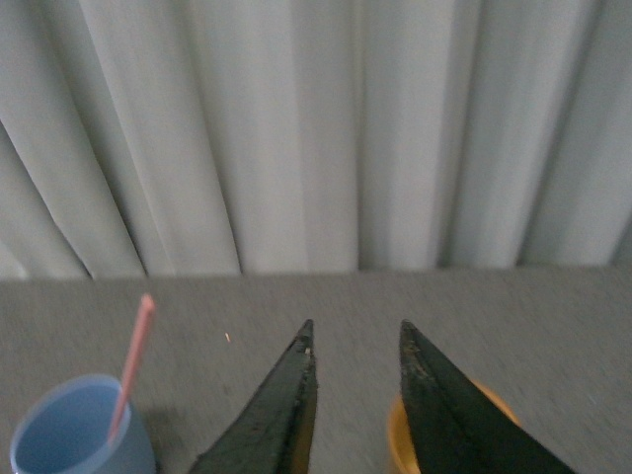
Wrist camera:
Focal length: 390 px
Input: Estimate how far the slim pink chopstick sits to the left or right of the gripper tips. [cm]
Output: 13.5 left
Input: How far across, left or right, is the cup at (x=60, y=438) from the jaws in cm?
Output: 21.3 left
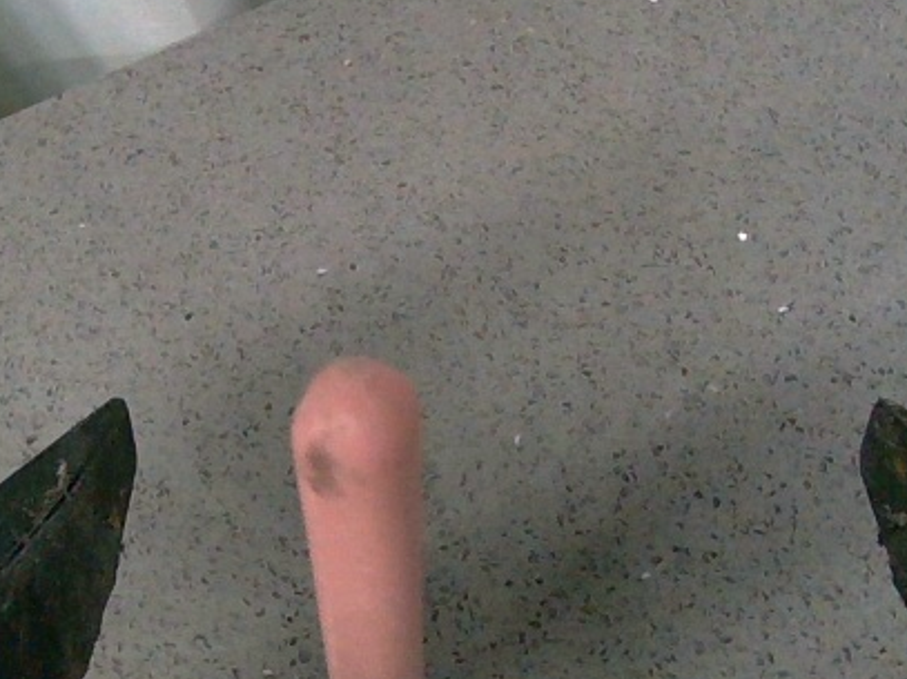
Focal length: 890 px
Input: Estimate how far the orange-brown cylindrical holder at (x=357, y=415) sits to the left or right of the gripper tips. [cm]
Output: 1.1 left
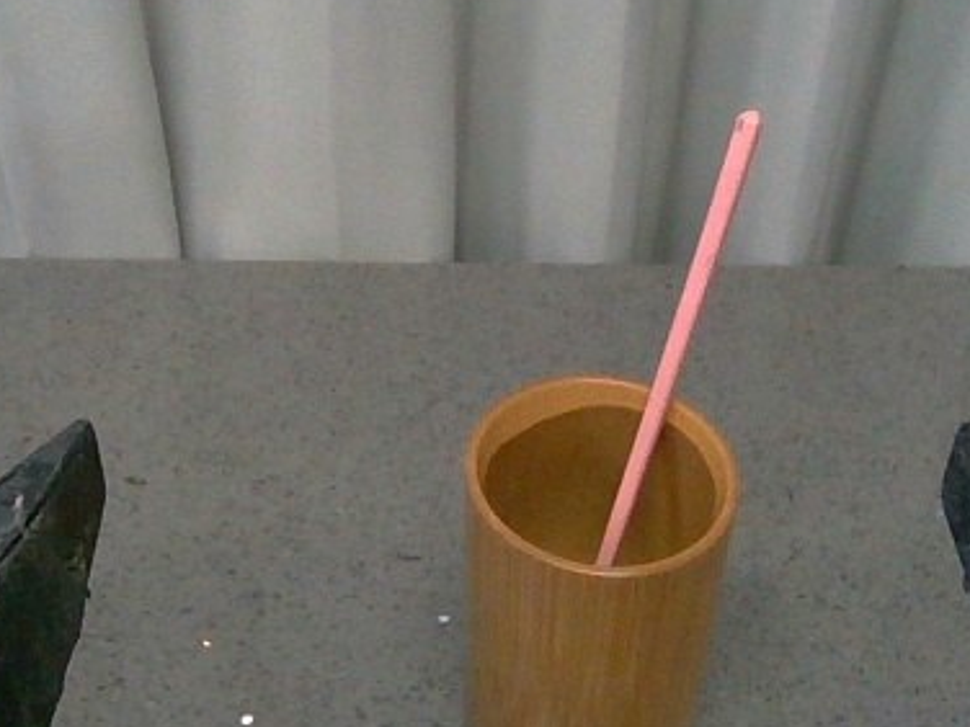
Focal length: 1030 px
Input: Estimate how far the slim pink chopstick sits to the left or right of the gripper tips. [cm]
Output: 7.9 right
